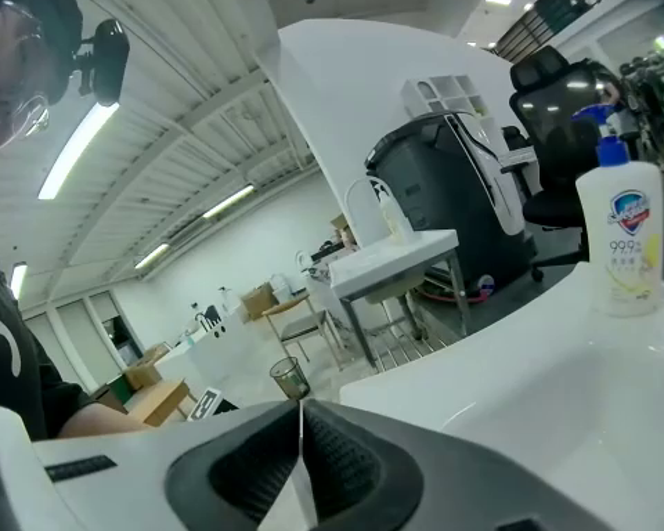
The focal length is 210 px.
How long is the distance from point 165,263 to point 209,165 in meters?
2.910

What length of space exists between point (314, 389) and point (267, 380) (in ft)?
2.476

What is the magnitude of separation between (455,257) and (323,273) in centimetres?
113.0

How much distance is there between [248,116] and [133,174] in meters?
1.626

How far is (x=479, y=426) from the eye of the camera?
0.397 ft

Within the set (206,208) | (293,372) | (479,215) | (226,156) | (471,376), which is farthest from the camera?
(206,208)

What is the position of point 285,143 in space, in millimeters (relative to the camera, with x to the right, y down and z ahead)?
(-753, -2175, 3431)

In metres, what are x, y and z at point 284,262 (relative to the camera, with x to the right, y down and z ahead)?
(-1.093, -0.093, 4.747)

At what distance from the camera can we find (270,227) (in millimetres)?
4633

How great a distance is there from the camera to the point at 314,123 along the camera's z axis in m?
1.449

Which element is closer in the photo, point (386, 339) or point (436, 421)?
point (436, 421)

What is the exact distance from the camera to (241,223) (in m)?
4.571

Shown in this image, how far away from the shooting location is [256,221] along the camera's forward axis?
15.082ft

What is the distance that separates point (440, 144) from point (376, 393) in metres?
1.242

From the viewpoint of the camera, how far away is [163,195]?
2818 millimetres

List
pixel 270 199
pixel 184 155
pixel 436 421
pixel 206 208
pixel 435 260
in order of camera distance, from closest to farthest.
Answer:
pixel 436 421, pixel 435 260, pixel 184 155, pixel 206 208, pixel 270 199

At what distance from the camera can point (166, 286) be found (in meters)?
4.446

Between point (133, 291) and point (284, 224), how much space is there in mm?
4193

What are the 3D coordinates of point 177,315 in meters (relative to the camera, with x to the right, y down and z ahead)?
(-4.074, 1.247, 4.517)

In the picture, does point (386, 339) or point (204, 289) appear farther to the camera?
point (204, 289)

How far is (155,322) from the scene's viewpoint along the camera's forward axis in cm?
422.6

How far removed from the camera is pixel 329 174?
1495 millimetres
